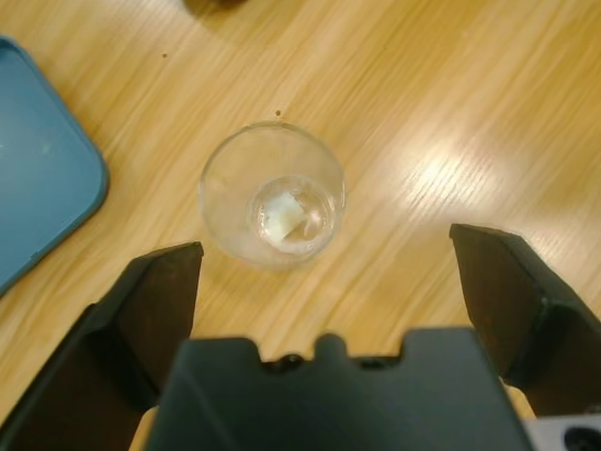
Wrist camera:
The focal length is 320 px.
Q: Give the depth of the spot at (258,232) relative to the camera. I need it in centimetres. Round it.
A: 25 cm
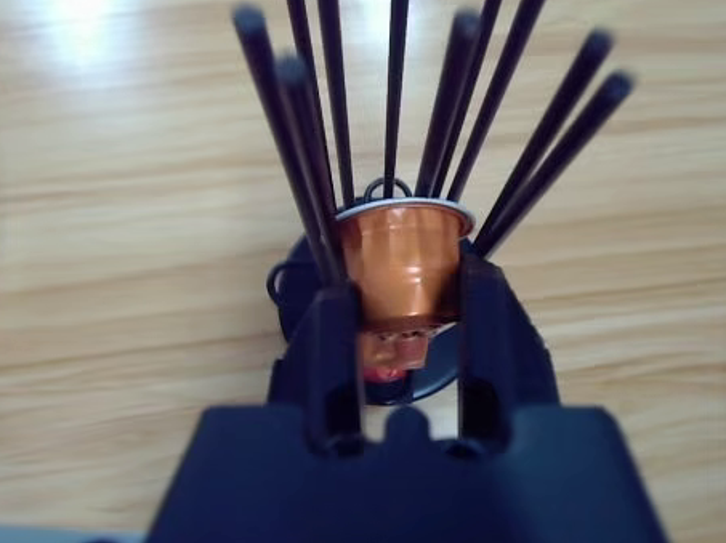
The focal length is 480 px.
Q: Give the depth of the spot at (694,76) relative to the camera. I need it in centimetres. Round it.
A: 29 cm
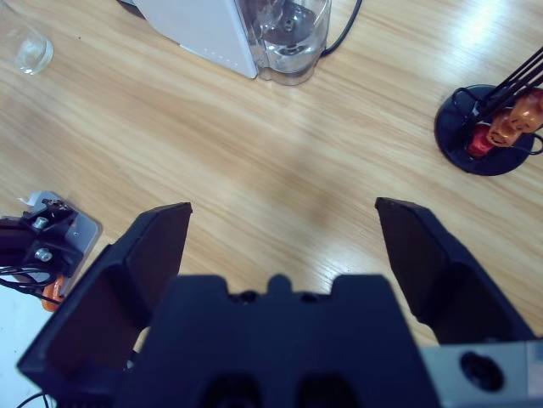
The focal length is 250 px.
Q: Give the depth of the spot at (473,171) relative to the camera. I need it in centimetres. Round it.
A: 29 cm
